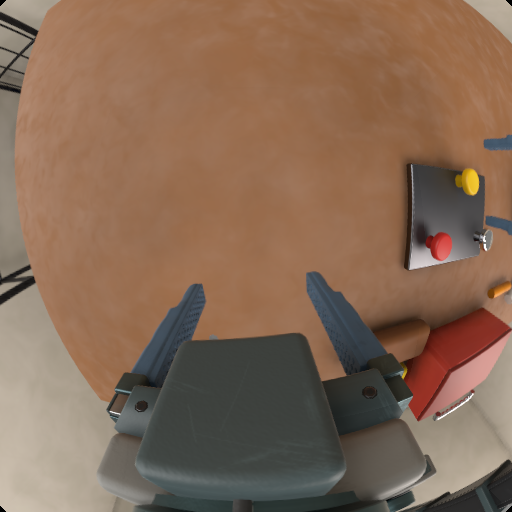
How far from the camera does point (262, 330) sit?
0.826 feet

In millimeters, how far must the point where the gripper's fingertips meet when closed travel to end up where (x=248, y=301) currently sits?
77

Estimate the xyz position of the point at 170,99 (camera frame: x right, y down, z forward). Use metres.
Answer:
(-0.089, -0.163, 0.171)

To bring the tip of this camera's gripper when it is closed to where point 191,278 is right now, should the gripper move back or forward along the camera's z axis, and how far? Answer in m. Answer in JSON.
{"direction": "forward", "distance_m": 0.063}

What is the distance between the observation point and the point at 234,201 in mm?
206

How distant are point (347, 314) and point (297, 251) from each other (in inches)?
4.96

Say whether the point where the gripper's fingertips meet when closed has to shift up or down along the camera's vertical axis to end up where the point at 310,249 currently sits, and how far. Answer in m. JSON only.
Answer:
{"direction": "up", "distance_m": 0.032}

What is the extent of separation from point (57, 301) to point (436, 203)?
0.568 metres

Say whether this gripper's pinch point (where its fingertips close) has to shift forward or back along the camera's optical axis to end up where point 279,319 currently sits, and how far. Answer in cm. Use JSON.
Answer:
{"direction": "forward", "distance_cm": 8.0}

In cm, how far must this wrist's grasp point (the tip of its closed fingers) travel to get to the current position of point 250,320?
9.5

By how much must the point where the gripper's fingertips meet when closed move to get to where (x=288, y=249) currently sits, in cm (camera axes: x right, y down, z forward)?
(3.5, -3.2, 5.5)

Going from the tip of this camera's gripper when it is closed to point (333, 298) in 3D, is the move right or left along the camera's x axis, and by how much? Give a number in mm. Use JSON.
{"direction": "right", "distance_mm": 46}

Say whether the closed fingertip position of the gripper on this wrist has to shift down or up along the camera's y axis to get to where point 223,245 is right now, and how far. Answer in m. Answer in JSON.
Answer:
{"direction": "up", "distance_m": 0.036}

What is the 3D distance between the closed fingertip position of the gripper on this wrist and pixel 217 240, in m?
0.076

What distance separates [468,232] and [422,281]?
11.0 cm

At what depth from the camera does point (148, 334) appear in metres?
0.255

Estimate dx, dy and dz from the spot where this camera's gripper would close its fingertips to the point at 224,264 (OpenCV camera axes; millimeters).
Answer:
(-32, -16, 59)

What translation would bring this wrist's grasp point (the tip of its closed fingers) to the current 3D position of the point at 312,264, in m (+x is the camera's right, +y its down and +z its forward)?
(0.062, -0.016, 0.060)

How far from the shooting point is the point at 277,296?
238 mm

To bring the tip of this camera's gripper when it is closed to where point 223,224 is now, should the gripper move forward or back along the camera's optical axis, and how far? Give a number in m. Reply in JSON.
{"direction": "forward", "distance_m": 0.046}
